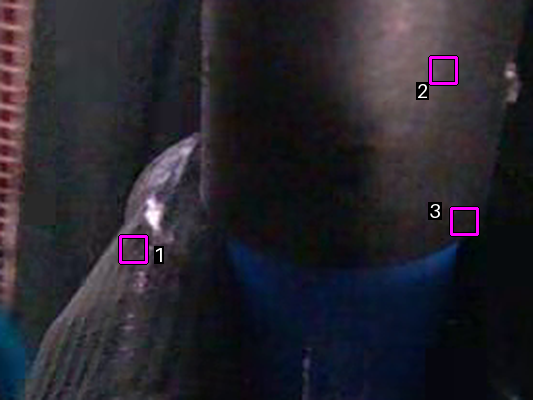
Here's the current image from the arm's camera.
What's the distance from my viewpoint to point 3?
6.5 cm.
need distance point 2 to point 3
1.5 cm.
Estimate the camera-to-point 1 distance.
7.0 cm.
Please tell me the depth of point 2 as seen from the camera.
5.6 cm.
